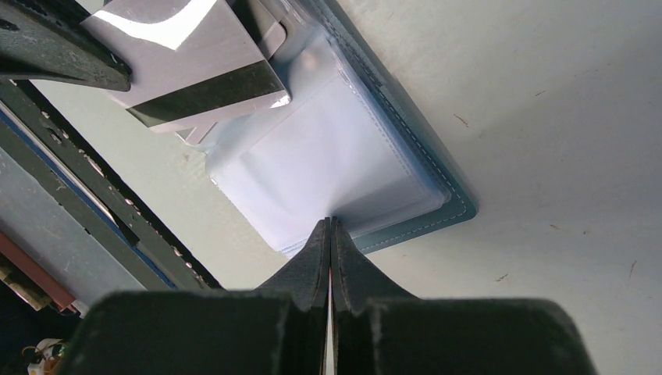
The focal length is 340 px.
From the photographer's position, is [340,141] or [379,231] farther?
[379,231]

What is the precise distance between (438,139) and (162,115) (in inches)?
4.64

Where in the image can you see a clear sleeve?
[328,155]

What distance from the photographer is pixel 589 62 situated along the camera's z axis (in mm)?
85

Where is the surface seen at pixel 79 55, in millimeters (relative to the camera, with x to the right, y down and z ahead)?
(-90, -47, 118)

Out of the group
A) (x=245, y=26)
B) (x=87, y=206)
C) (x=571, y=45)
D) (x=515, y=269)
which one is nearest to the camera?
(x=571, y=45)

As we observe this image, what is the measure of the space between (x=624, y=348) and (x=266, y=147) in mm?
161

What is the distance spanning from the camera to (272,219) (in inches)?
6.47

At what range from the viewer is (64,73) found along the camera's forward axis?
0.410 ft

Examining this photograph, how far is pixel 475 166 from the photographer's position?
114 mm

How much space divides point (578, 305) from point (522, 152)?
69mm

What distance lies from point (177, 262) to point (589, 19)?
0.295 meters

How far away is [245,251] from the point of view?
0.220 m

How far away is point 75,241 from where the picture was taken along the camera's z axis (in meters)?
0.372

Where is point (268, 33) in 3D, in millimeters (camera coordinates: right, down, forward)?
(-21, -49, 106)

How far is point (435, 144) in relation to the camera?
0.116 metres

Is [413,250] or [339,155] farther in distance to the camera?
[413,250]

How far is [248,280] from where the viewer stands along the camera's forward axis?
242mm
